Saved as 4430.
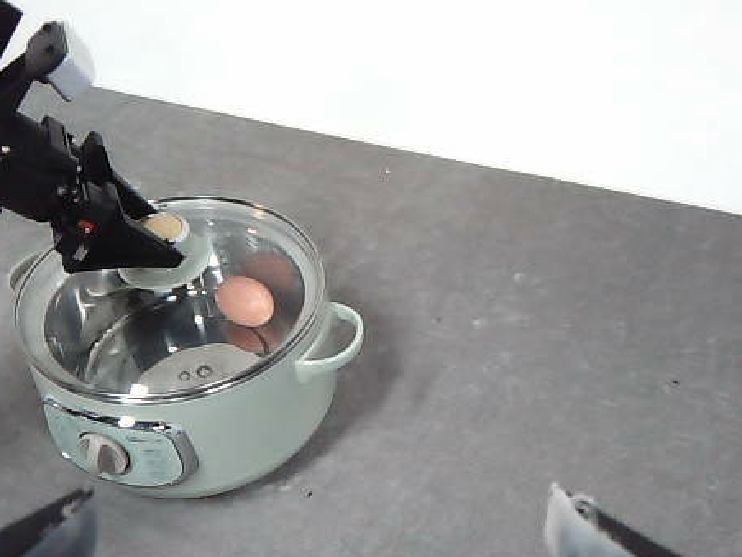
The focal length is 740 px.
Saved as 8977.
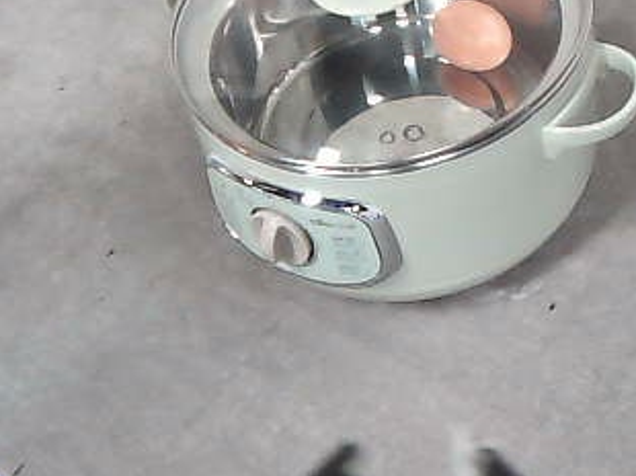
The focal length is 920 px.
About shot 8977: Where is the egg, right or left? right
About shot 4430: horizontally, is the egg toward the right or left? left
